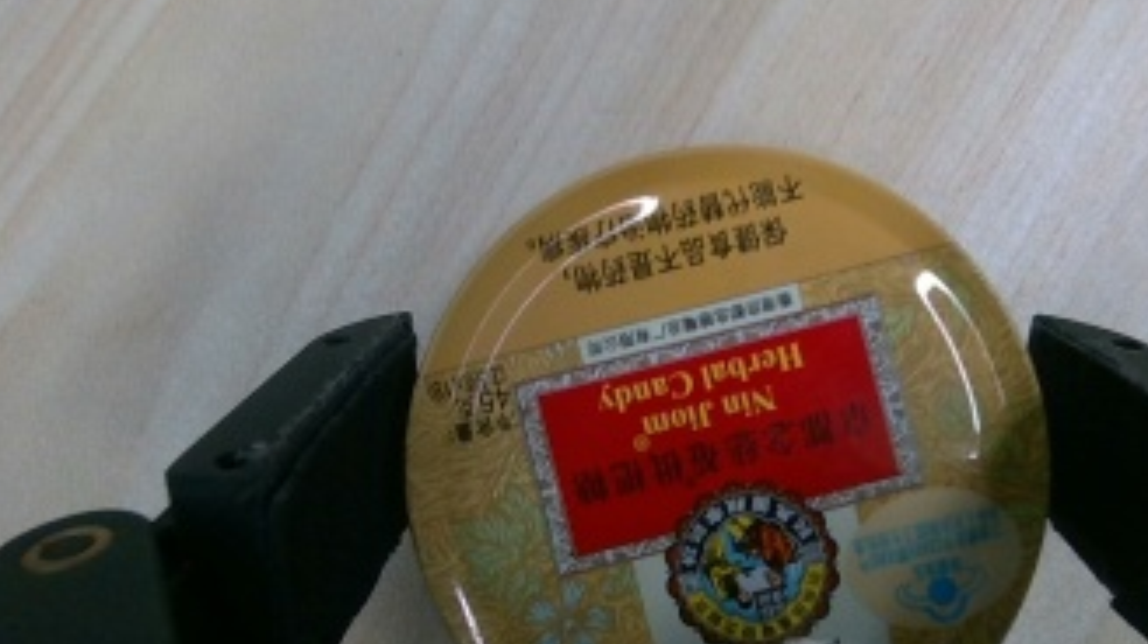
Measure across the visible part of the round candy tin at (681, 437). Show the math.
Real size ~ 6.9 cm
Opposite edges: (411, 437), (1044, 437)
Size in pixels = 1044 - 411 = 633 px
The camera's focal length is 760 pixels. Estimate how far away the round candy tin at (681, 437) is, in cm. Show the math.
Depth = focal length * real size / size in pixels = 760 * 6.9 / 633 = 8.3 cm
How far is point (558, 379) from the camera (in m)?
0.083
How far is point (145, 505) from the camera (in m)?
0.105
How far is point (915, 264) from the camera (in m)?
0.084
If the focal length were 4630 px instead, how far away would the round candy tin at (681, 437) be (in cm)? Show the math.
Depth = focal length * real size / size in pixels = 4630 * 6.9 / 633 = 50.5 cm
